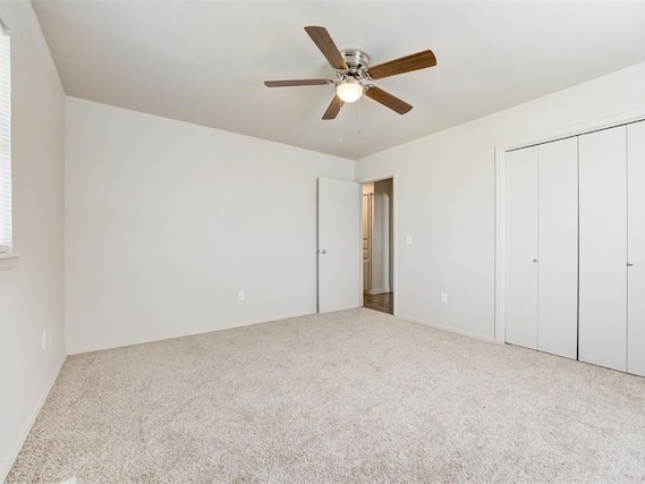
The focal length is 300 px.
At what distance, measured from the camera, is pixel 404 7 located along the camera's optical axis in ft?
5.55

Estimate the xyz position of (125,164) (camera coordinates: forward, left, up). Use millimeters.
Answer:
(3130, 1989, 780)

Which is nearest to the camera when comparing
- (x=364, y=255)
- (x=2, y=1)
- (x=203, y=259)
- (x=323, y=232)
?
(x=2, y=1)

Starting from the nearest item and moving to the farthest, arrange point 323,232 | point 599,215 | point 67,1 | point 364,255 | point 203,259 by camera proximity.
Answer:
point 67,1 → point 599,215 → point 203,259 → point 323,232 → point 364,255

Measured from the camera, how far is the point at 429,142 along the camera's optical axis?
3766 mm

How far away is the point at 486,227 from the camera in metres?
3.21

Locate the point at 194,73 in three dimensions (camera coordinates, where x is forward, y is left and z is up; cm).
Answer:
(242, 100, 133)

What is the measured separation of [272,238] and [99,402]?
8.08 feet

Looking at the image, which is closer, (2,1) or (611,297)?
(2,1)

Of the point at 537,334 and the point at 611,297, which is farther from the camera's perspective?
the point at 537,334

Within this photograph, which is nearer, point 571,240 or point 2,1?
point 2,1

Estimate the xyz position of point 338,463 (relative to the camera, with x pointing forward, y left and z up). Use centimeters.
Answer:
(143, -8, -104)

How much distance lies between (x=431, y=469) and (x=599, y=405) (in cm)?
136

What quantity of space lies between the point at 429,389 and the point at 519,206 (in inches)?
79.8

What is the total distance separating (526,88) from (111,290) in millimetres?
4273

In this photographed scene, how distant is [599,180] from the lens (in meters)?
2.48

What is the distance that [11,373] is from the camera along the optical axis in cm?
151

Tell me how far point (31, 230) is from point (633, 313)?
4221 mm

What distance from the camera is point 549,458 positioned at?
1.44 m

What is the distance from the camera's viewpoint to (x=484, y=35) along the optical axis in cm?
192

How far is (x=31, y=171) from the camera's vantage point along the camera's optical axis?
1.86 metres

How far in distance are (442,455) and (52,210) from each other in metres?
3.10

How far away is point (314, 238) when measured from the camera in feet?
14.6
